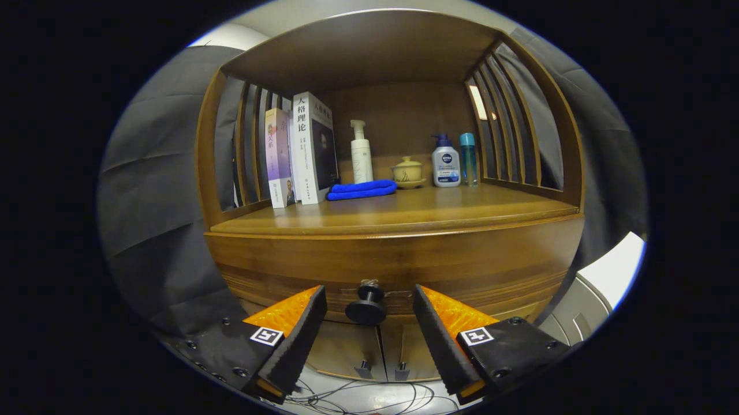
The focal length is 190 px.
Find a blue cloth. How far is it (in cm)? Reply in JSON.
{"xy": [378, 188], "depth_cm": 36.5}
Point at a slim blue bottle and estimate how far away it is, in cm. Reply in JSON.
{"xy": [468, 153], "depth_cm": 37.4}
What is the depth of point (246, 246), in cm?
19.5
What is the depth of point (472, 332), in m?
0.065
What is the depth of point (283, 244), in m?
0.184
